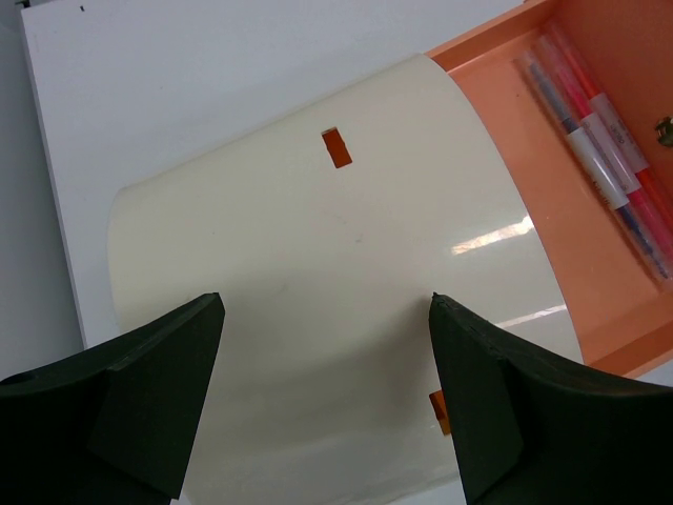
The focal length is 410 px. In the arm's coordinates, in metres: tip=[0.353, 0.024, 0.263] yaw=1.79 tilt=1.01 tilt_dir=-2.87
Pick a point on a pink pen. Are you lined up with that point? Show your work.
Pink pen: pixel (648, 215)
Going straight down, the gripper lands at: (324, 304)
Gap right in the image ≈ 0.166 m
Gap up in the image ≈ 0.048 m
Image right, in the arm's axes = (cos(yaw), sin(yaw)) = (cos(1.79), sin(1.79)) = (-0.217, 0.976)
Image up, in the arm's axes = (-sin(yaw), cos(yaw)) = (-0.976, -0.217)
Move = gap right × image right + gap up × image up = 0.166 × (-0.217, 0.976) + 0.048 × (-0.976, -0.217) = (-0.083, 0.152) m
Target = tip + move = (0.353, 0.024) + (-0.083, 0.152) = (0.270, 0.176) m
Distance to move = √((-0.083)² + 0.152²) = 0.173 m
Lined up (within 0.02 m)? 0.173 ≥ 0.02, so no
